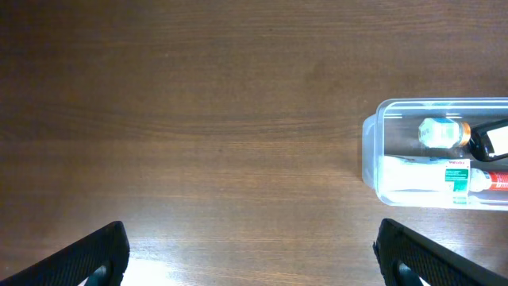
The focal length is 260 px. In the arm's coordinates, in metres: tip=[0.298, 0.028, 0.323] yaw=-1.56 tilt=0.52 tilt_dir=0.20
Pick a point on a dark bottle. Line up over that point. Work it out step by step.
Dark bottle: at (489, 133)
Where the gripper would land: (276, 174)
Error right in the image ≈ 0.305 m
Error up in the image ≈ 0.066 m
Image right, in the arm's axes = (cos(yaw), sin(yaw)) = (cos(-1.56), sin(-1.56)) = (0.011, -1.000)
Image up, in the arm's axes = (-sin(yaw), cos(yaw)) = (1.000, 0.011)
Move = error right * image right + error up * image up = 0.305 * (0.011, -1.000) + 0.066 * (1.000, 0.011) = (0.069, -0.304) m
Target = tip + move = (0.298, 0.028) + (0.069, -0.304) = (0.367, -0.276) m
Distance to move = sqrt(0.069^2 + (-0.304)^2) = 0.312 m
Already lined up (within 0.02 m)? 0.312 >= 0.02, so no
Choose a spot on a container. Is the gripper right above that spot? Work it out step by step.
Container: at (390, 139)
Where the gripper would land: (276, 174)
Error right in the image ≈ 0.184 m
Error up in the image ≈ 0.060 m
Image right, in the arm's axes = (cos(yaw), sin(yaw)) = (cos(-1.56), sin(-1.56)) = (0.011, -1.000)
Image up, in the arm's axes = (-sin(yaw), cos(yaw)) = (1.000, 0.011)
Move = error right * image right + error up * image up = 0.184 * (0.011, -1.000) + 0.060 * (1.000, 0.011) = (0.062, -0.183) m
Target = tip + move = (0.298, 0.028) + (0.062, -0.183) = (0.360, -0.155) m
Distance to move = sqrt(0.062^2 + (-0.183)^2) = 0.193 m
Lined up (within 0.02 m)? 0.193 >= 0.02, so no
